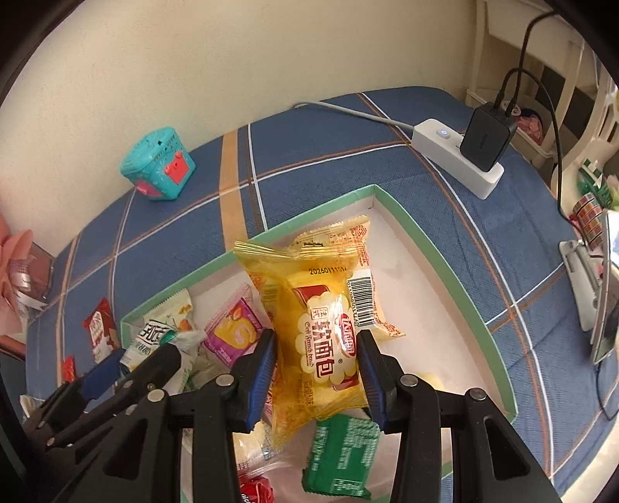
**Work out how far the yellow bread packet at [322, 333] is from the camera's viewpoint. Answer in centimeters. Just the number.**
9.4

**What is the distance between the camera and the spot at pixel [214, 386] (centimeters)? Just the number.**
7.0

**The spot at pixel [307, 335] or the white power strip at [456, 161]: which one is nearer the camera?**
spot at pixel [307, 335]

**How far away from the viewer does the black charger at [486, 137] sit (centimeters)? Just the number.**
15.7

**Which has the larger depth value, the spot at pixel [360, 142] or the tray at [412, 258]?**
spot at pixel [360, 142]

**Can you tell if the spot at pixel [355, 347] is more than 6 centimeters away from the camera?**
Yes

